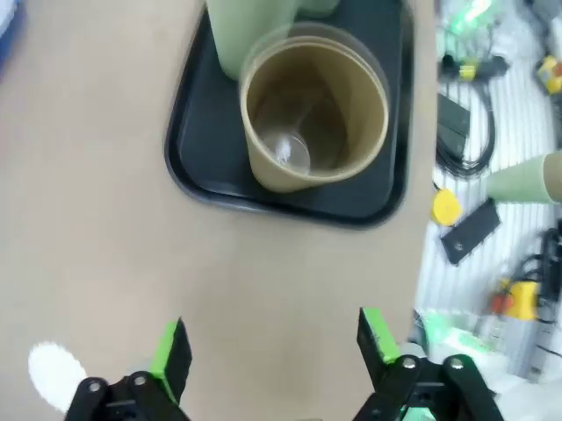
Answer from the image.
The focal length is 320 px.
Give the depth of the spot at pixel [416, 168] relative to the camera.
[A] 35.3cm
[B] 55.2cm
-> A
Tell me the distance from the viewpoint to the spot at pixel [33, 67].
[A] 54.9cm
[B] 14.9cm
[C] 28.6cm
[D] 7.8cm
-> C
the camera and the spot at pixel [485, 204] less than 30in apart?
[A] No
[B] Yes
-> B
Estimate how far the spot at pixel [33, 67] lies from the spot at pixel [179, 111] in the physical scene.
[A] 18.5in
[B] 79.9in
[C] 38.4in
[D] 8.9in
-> D
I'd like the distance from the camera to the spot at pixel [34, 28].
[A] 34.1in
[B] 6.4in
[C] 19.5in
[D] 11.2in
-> D
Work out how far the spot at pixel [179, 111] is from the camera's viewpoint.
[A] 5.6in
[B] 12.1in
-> B
